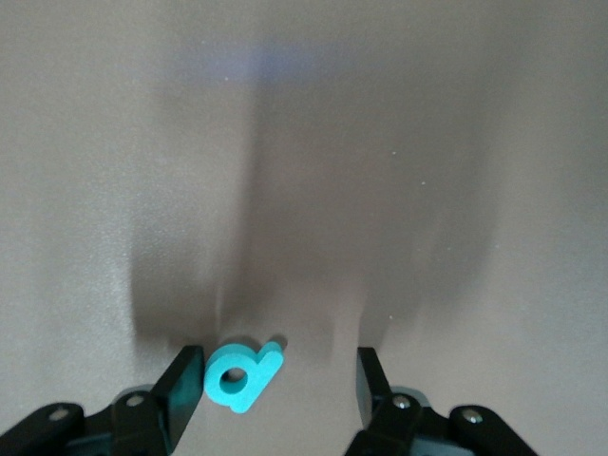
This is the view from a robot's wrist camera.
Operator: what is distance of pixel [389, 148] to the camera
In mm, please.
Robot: 149 millimeters or so.
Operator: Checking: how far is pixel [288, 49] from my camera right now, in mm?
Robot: That's 138 millimeters.
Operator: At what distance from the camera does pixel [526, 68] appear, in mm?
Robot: Pixel [526, 68] sits about 151 millimeters away.
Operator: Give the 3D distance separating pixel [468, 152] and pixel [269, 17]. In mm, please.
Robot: 96 millimeters
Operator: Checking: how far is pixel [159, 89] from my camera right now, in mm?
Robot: Close to 134 millimeters.
